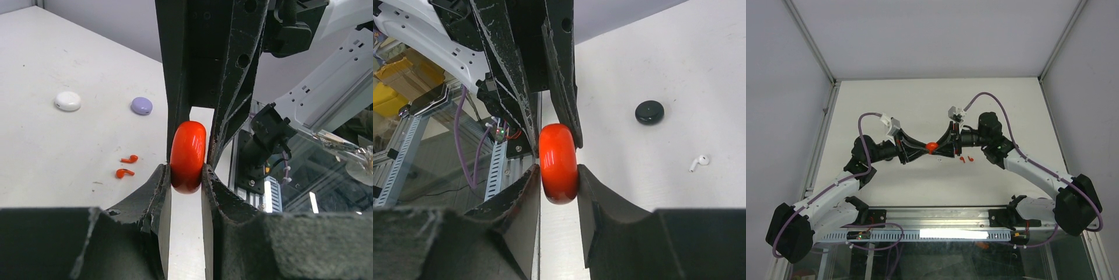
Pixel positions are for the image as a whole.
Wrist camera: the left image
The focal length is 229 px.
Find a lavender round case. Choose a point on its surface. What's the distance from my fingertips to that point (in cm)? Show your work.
Where the fingertips would meet: pixel (186, 170), depth ≈ 14.9 cm
Lavender round case: pixel (142, 105), depth ≈ 53.1 cm
Forward = object depth - fingertip depth = 53.1 - 14.9 = 38.2 cm
Right of the fingertips ≈ -10.3 cm
Down from the fingertips ≈ -10.2 cm
Straight-line distance = sqrt(forward^2 + right^2 + down^2) = sqrt(38.2^2 + (-10.3)^2 + (-10.2)^2) = 40.9 cm
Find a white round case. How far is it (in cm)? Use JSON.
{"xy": [67, 100], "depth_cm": 46.0}
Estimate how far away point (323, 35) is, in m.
0.29
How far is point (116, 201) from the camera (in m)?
0.37
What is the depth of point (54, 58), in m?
0.56
